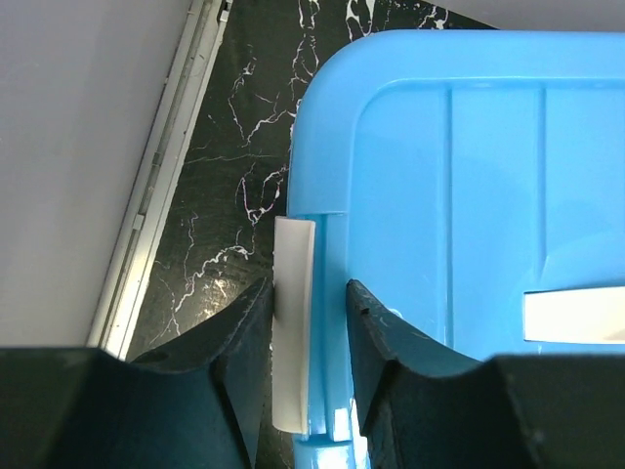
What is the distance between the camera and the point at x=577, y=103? Depth: 161 millimetres.
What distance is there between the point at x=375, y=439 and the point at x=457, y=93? Close to 136 millimetres.
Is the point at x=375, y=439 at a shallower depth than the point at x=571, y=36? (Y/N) Y.
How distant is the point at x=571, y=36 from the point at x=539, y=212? Roughly 73 millimetres in a straight line.
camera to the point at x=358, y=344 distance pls Somewhere near 116 millimetres.
